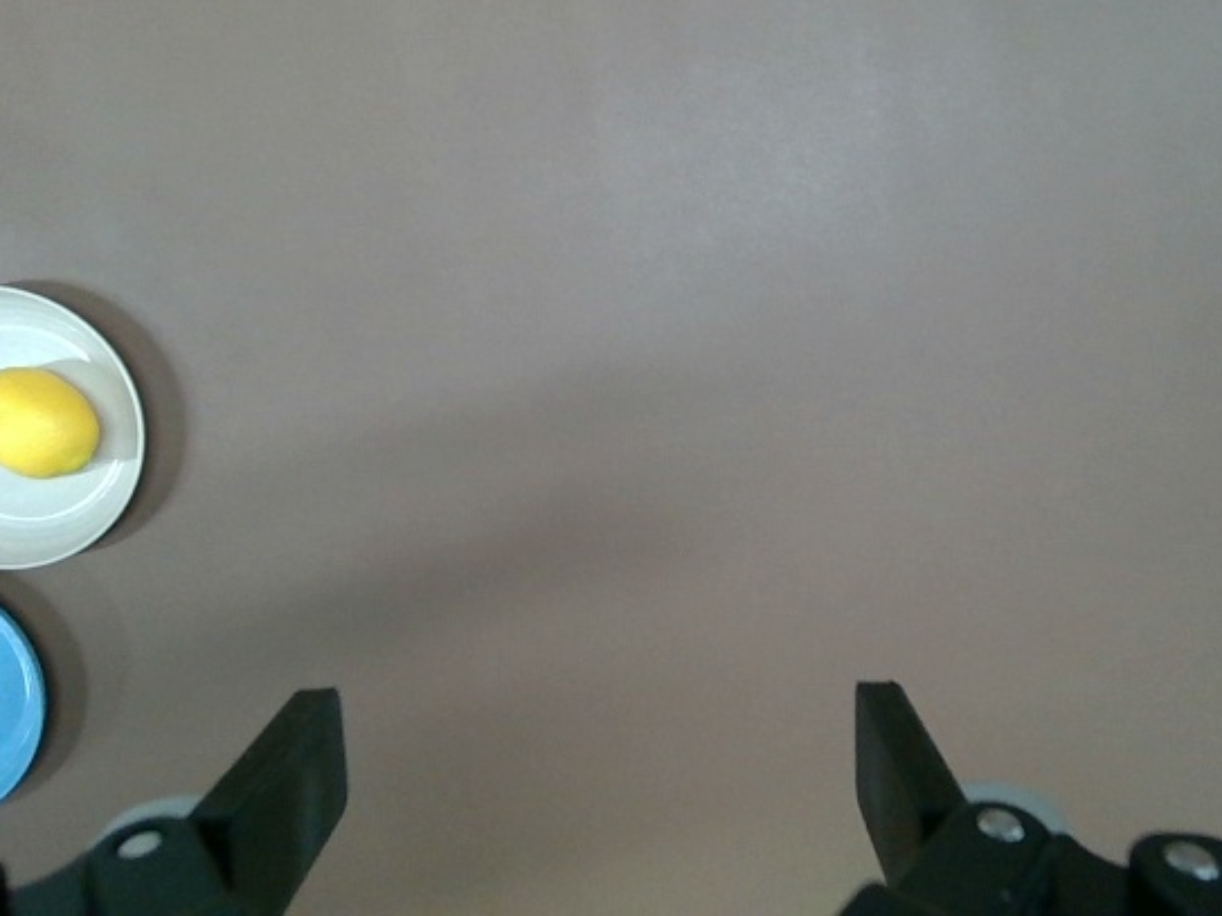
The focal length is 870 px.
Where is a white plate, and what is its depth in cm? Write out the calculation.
Location: (3, 521)
Edges: (39, 295), (39, 566)
Size in pixels = 566 - 295 = 271 px
Actual size ≈ 18.7 cm
Depth = focal length * actual size / size in pixels = 870 * 18.7 / 271 = 60.0 cm
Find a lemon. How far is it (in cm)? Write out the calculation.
Location: (28, 419)
Edges: (9, 466), (55, 373)
Size in pixels = sqrt((55 - 9)^2 + (466 - 373)^2) = 104 px
Actual size ≈ 6.5 cm
Depth = focal length * actual size / size in pixels = 870 * 6.5 / 104 = 54.4 cm
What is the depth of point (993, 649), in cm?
62.9
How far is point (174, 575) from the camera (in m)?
0.621
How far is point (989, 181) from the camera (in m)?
0.598
